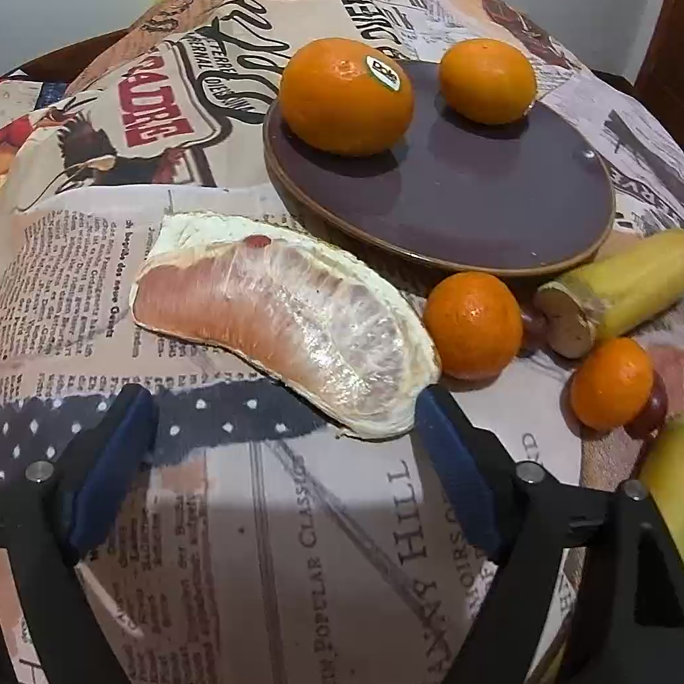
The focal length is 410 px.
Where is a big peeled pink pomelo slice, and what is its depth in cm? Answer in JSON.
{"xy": [286, 319], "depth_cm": 13.0}
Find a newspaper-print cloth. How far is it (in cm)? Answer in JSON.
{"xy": [75, 267], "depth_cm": 15.6}
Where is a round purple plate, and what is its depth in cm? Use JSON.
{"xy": [484, 201], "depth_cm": 17.8}
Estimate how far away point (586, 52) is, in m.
1.370
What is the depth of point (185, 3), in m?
0.443
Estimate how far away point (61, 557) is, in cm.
4.7
